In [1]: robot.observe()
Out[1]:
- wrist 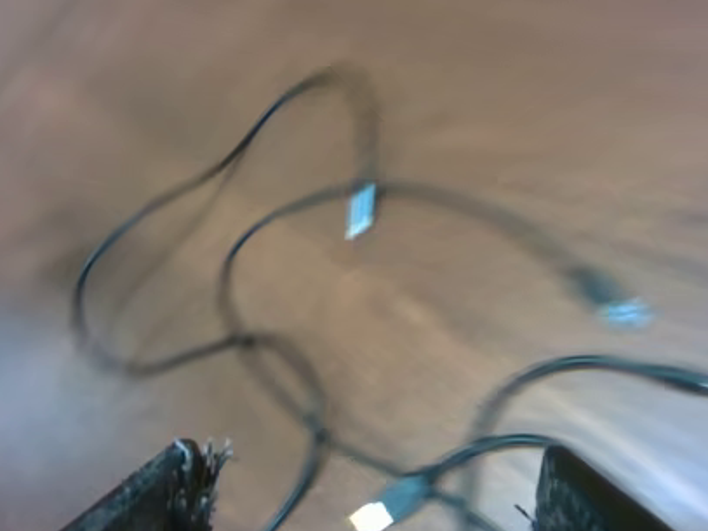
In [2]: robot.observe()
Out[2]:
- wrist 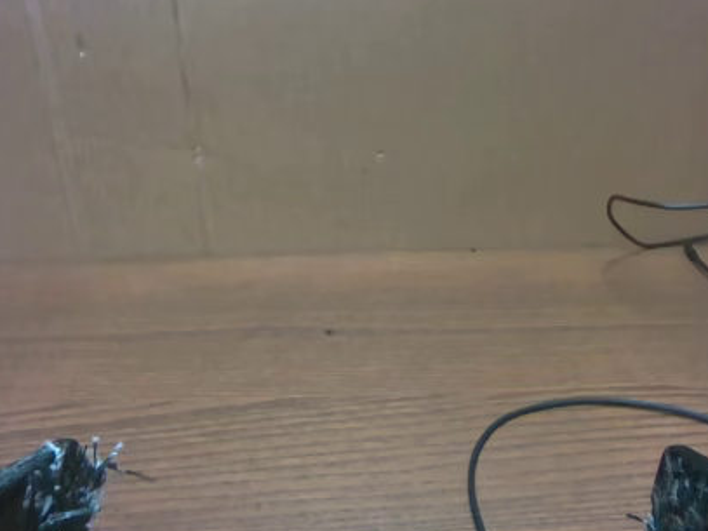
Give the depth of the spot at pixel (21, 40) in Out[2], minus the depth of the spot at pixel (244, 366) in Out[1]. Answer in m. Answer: 0.183 m
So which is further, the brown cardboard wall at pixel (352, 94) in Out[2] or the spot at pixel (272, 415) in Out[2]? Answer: the brown cardboard wall at pixel (352, 94) in Out[2]
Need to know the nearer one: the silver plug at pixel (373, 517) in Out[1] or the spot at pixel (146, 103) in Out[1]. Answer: the silver plug at pixel (373, 517) in Out[1]
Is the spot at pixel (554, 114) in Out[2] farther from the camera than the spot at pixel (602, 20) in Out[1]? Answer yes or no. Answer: yes
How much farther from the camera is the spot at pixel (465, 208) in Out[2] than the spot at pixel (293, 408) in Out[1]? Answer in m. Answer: 0.274 m
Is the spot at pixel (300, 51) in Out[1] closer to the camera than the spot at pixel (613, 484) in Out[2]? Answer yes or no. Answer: no
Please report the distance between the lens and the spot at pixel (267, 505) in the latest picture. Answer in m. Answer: ~0.324 m
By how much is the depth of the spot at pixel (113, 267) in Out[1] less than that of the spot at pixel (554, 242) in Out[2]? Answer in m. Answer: 0.145 m
